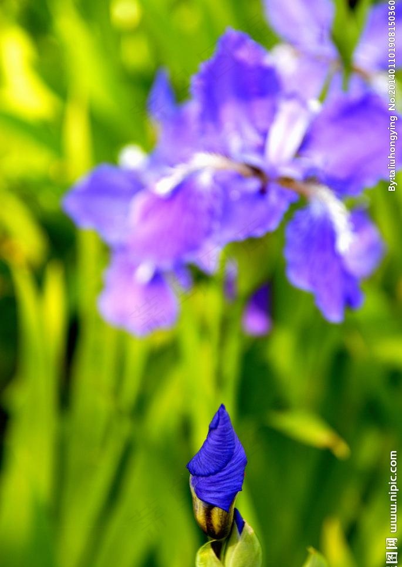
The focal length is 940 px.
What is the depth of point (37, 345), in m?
0.366
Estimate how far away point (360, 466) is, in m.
0.392
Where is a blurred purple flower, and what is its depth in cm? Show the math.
Pixel: (233, 181)
Opposite edges: (111, 246), (381, 101)
Span in the image = √((381 − 111)² + (246 − 101)²) = 306 px
Physical span ≈ 10.1 cm
Depth = focal length × physical span ÷ span in the image = 940 × 10.1 ÷ 306 = 31.0 cm
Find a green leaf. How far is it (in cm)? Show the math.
Pixel: (309, 431)
Opposite edges: (270, 413), (350, 449)
Span in the image = √((350 − 270)² + (449 − 413)²) = 88 px
Physical span ≈ 3.1 cm
Depth = focal length × physical span ÷ span in the image = 940 × 3.1 ÷ 88 = 33.1 cm
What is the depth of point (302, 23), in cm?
33.6
